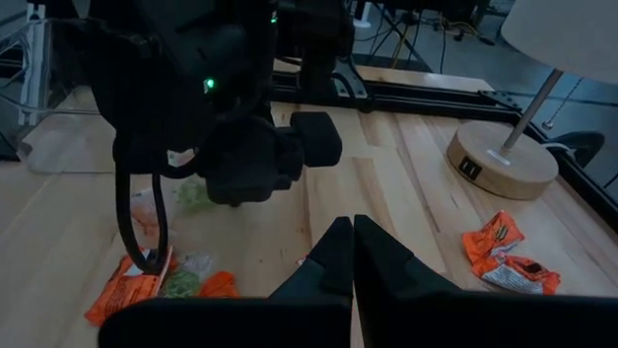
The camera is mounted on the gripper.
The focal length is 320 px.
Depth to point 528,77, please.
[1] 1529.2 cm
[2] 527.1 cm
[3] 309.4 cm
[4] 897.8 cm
[3] 309.4 cm
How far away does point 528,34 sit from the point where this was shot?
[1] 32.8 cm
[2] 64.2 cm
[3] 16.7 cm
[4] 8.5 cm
[1] 32.8 cm
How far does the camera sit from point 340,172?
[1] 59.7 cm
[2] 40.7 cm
[2] 40.7 cm
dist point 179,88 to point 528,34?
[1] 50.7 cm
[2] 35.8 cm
[2] 35.8 cm
